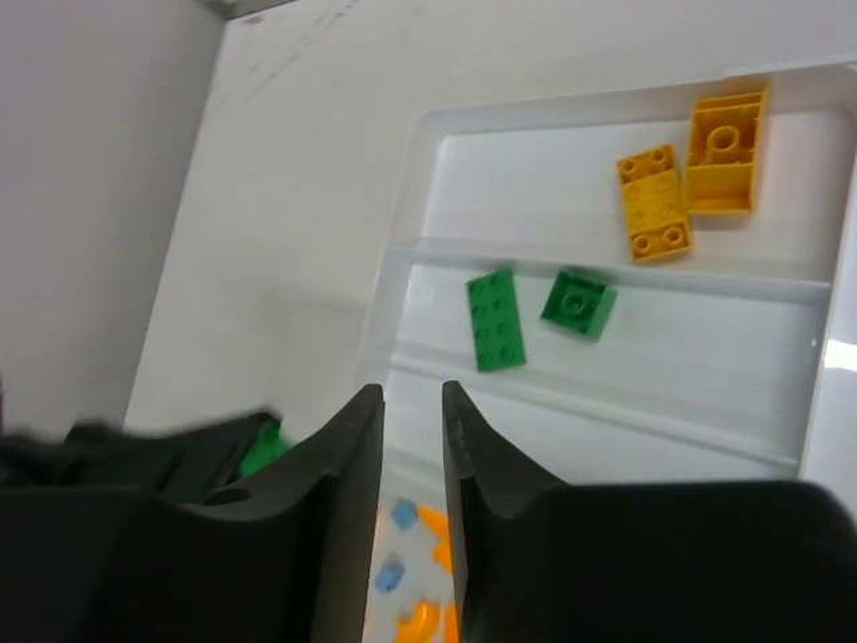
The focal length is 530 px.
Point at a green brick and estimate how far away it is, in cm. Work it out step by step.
Pixel: (498, 340)
Edges: (487, 274), (502, 367)
Size in pixels = √((502 − 487)² + (367 − 274)²) = 94 px
Physical size ≈ 6.1 cm
Distance from the camera = focal length × physical size / size in pixels = 530 × 6.1 / 94 = 34.4 cm
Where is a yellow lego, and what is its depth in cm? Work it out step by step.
Pixel: (725, 146)
Edges: (718, 214), (728, 96)
Size in pixels = √((728 − 718)² + (214 − 96)²) = 118 px
Physical size ≈ 5.8 cm
Distance from the camera = focal length × physical size / size in pixels = 530 × 5.8 / 118 = 26.1 cm
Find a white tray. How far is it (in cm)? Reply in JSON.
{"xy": [694, 387], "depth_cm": 28.0}
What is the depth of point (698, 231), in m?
0.29
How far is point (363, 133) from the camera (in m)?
0.46
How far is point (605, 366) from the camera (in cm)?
30.8
